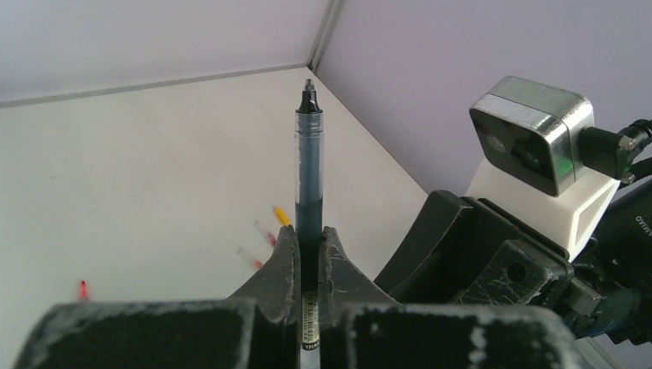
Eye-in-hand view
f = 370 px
Prompt: Find out if the spot at (530, 298) is farther than 20 centimetres from the camera
Response: no

Prompt: what is distance of the spot at (452, 250) to the camera
Response: 18.6 centimetres

Prompt: If you measured straight from the spot at (452, 250) to the spot at (380, 174) with a ruler, what would you get?
Response: 65.9 centimetres

